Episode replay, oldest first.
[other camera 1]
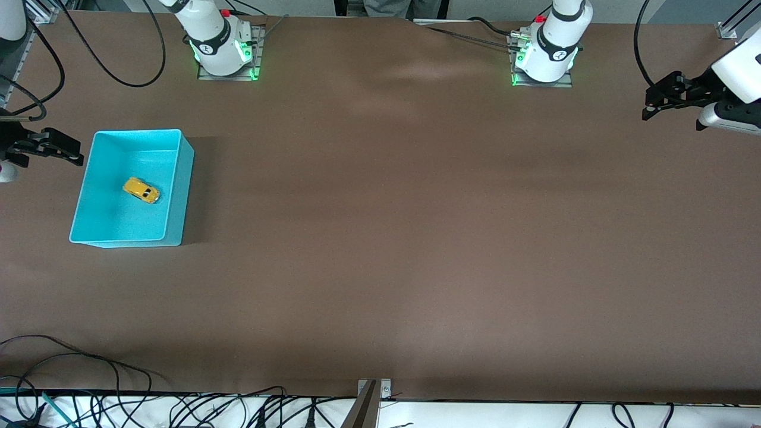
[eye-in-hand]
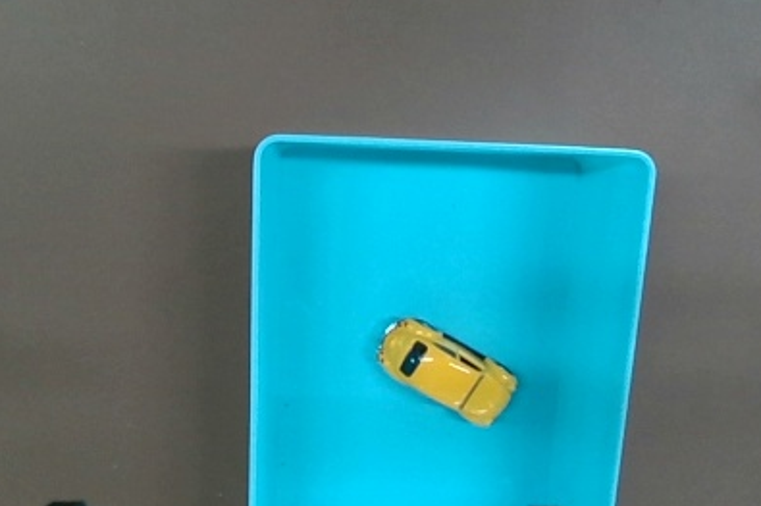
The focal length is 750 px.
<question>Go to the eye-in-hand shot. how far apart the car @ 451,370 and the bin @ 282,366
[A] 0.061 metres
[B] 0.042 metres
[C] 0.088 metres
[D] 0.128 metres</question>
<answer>D</answer>
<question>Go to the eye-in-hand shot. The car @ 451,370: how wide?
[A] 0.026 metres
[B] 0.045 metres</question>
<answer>B</answer>
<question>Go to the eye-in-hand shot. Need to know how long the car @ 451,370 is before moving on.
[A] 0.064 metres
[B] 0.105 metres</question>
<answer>B</answer>
